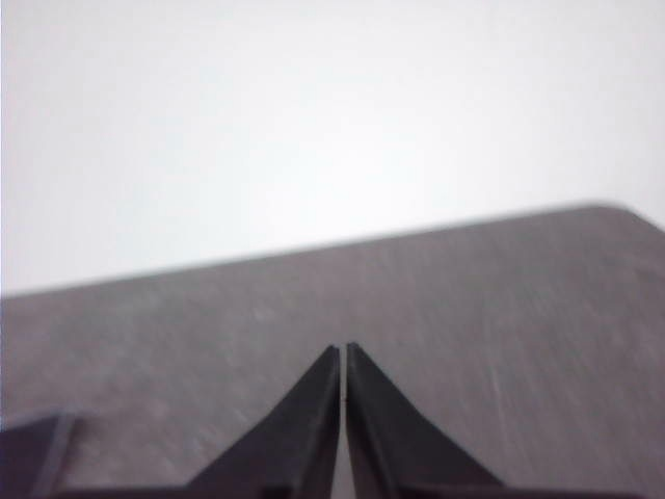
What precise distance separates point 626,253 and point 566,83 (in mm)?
250

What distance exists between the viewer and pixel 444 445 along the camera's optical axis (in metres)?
0.08

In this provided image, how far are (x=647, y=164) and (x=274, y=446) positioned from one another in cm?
79.7

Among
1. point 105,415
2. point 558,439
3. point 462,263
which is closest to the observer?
point 558,439

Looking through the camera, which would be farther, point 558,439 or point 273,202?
point 273,202

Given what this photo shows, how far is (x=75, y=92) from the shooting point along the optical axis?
25.84 inches

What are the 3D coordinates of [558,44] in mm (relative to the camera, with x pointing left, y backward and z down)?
(-291, -633, -273)

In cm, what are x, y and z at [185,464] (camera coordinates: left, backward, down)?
(12.8, -38.9, 17.8)

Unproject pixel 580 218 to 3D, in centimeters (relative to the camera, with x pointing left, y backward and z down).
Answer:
(-34.6, -68.6, -4.3)

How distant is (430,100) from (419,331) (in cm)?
34.5

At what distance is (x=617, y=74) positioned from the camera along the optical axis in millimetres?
650

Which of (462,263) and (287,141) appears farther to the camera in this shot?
(287,141)

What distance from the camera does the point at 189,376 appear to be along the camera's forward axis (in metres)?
0.49

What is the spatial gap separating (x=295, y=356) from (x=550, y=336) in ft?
0.84

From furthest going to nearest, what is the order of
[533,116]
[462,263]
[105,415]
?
[533,116] > [462,263] > [105,415]

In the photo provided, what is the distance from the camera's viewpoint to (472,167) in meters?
0.71

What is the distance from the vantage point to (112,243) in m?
0.76

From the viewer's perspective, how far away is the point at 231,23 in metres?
0.62

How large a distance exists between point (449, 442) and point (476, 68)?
65.7 centimetres

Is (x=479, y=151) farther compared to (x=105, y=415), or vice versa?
(x=479, y=151)

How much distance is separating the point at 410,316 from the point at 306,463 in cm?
46.6

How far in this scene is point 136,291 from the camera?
71.4 centimetres

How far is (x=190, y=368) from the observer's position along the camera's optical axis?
0.51m
